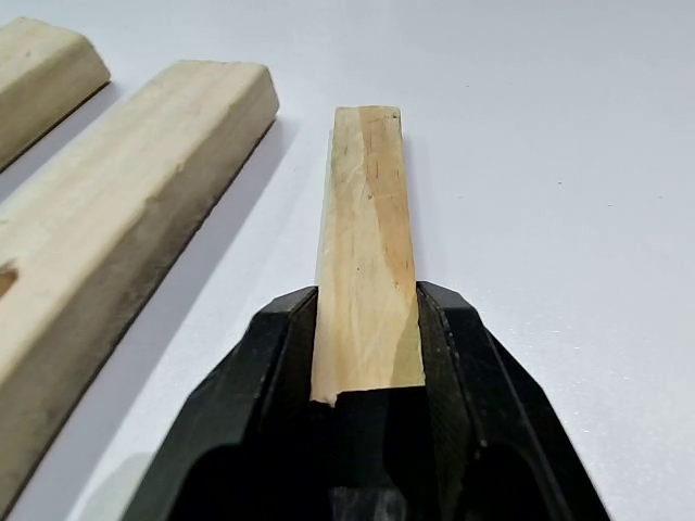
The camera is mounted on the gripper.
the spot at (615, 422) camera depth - 0.083 m.
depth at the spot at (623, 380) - 0.089 m.
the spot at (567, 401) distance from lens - 0.086 m.
